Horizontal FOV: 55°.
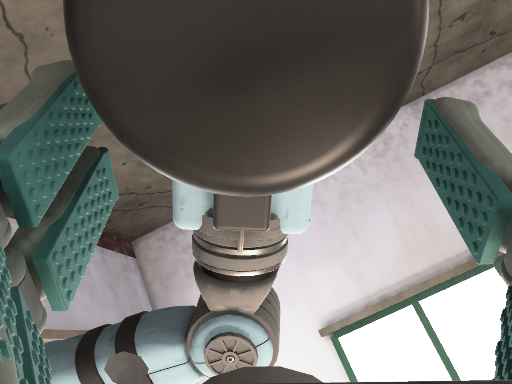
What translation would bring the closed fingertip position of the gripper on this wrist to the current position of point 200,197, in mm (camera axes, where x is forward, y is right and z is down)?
(153, -34, 15)

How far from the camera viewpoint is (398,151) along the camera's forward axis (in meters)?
3.045

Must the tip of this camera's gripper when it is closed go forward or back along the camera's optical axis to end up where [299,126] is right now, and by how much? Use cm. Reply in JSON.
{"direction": "back", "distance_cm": 3.9}

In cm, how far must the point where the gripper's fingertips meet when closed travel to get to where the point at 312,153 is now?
3.8

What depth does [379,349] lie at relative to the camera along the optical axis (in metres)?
2.747

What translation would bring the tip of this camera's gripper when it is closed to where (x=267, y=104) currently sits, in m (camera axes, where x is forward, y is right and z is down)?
(-0.041, 0.001, -0.005)

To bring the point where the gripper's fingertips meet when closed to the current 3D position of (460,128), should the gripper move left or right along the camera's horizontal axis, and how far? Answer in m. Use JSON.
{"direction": "right", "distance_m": 0.049}

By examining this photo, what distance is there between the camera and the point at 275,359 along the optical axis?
1.066 feet

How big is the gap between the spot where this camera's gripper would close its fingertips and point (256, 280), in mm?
186

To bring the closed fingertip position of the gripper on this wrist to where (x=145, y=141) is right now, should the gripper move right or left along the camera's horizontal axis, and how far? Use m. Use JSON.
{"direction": "left", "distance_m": 0.023}

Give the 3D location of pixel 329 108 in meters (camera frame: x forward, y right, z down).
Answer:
(0.092, 0.014, -0.016)

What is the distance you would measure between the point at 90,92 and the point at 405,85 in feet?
0.197

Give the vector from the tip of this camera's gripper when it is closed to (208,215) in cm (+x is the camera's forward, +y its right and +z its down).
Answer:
(15.7, -3.0, 2.5)

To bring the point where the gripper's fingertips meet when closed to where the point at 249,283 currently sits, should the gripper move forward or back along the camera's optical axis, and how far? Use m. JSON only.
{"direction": "forward", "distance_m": 0.173}

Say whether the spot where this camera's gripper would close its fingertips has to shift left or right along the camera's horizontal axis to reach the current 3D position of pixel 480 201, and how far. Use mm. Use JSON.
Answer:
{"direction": "right", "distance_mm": 46}

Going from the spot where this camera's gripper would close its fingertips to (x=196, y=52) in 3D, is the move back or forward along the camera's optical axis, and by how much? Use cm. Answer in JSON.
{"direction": "back", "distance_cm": 4.5}

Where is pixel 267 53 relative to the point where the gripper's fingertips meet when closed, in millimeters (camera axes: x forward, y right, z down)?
(-45, 1, -14)

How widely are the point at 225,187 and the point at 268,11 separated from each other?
0.035 metres

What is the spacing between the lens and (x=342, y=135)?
0.095m

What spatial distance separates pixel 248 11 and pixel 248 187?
0.034 meters
